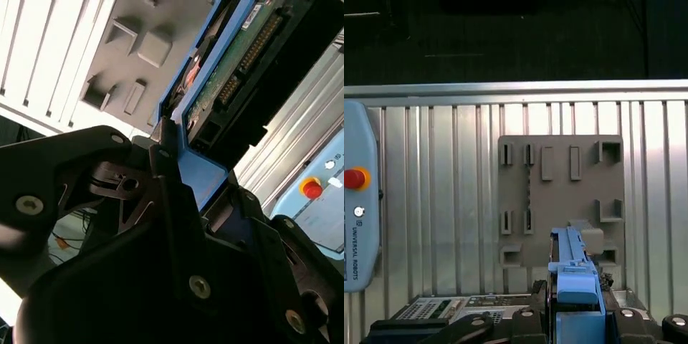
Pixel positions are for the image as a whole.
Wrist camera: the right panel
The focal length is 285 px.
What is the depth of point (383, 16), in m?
1.18
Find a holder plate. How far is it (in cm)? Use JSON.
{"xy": [561, 194], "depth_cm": 46.7}
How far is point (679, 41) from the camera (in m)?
1.32
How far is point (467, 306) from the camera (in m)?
0.42
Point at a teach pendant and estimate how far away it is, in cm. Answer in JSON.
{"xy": [346, 194], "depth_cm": 42.6}
